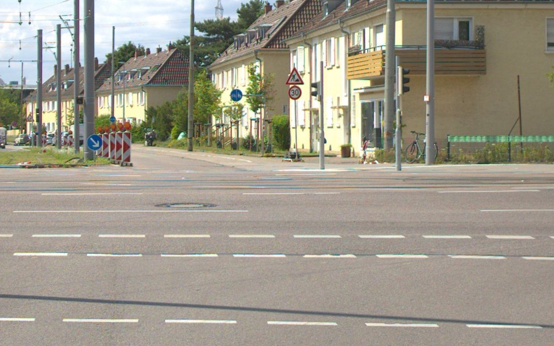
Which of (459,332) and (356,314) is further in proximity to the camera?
(356,314)

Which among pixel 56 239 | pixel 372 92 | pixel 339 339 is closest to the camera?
pixel 339 339

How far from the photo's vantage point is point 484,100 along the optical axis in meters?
63.5

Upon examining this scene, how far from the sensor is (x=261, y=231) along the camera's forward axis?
58.0ft

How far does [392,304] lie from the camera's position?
12.2 meters

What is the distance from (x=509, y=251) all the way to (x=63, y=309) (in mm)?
6153

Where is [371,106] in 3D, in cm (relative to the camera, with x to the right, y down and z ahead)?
(430, -299, 7169)

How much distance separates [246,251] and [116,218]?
364 centimetres

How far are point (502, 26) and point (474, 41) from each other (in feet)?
6.10

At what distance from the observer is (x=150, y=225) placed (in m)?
18.2

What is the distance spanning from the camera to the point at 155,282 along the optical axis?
43.2 ft

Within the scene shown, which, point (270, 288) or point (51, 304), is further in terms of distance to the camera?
point (270, 288)

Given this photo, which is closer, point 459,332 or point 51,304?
point 459,332

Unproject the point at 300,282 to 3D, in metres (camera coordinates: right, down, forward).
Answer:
(0.20, 0.93, 13.40)

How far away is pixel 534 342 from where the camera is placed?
35.0ft

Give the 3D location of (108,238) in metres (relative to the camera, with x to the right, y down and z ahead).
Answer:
(-1.80, 0.70, 16.75)

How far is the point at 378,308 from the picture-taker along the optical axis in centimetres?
1201

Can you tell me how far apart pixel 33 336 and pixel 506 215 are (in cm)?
1069

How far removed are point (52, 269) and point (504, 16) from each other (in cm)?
5129

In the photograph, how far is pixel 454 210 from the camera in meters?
20.8

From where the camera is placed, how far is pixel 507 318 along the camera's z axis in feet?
38.3

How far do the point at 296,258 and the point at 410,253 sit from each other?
1.24m

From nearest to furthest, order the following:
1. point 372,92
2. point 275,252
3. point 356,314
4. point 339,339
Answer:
point 339,339 → point 356,314 → point 275,252 → point 372,92
